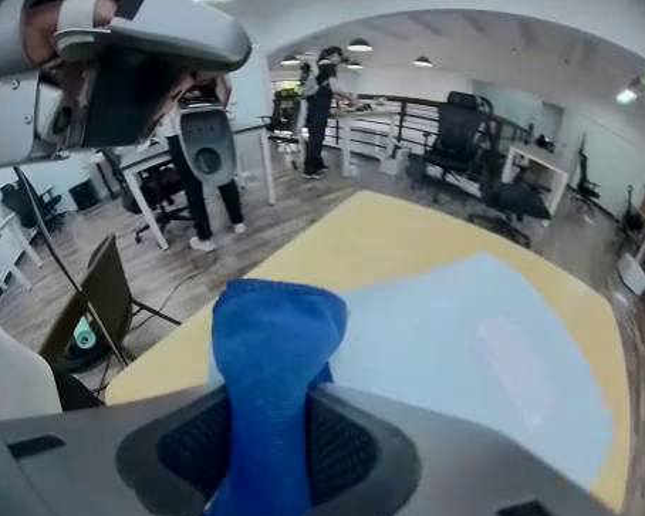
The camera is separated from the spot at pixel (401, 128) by 9.4 ft.
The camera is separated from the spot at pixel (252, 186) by 8.3 ft.
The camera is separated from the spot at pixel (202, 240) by 4.9 ft.
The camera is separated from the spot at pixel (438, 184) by 8.8 ft.
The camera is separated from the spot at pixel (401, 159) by 9.0 ft.
